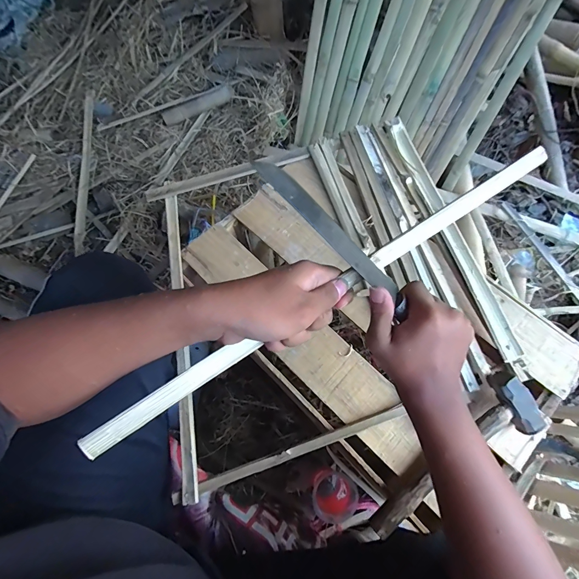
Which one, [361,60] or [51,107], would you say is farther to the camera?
[51,107]

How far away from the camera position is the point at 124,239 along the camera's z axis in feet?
2.95

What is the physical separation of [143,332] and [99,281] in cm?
18.9

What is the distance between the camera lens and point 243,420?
715mm

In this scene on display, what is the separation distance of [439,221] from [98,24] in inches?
58.17

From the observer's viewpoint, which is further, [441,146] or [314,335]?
[441,146]

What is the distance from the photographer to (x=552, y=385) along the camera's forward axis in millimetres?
476

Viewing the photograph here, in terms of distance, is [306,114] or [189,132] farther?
[189,132]

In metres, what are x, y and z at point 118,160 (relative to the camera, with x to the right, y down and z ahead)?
(-0.521, -0.392, 0.995)

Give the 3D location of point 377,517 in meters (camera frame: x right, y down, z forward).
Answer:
(0.112, 0.290, 0.415)

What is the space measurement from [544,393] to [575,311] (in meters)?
0.43

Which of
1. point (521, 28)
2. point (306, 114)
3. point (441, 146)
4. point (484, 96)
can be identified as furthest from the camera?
point (306, 114)

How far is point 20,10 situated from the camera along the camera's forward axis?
1244 mm

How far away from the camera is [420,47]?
745 millimetres

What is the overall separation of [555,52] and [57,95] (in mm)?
1536

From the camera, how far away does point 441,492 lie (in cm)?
30.1

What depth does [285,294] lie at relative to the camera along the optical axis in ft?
0.87

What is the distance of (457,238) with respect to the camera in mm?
545

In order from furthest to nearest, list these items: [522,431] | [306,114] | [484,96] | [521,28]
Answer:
[306,114]
[484,96]
[521,28]
[522,431]

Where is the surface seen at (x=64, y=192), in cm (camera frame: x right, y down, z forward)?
(-67.5, -29.3, 98.0)

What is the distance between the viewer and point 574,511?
700 millimetres

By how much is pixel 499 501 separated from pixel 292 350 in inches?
11.76

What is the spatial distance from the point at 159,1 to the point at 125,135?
0.51 m
